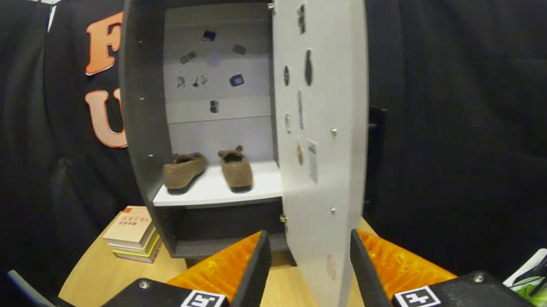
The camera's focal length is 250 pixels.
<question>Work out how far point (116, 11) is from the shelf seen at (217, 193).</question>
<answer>In the real scene, point (116, 11) and the shelf seen at (217, 193) are separated by 0.975 meters, point to point.</answer>
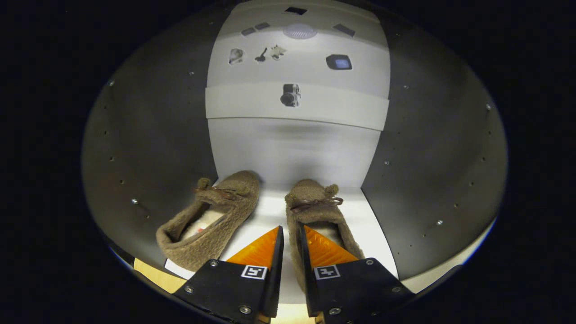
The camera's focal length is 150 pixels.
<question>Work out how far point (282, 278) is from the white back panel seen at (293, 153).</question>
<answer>In the real scene, point (282, 278) and the white back panel seen at (293, 153) are separated by 0.237 meters, point to point.</answer>
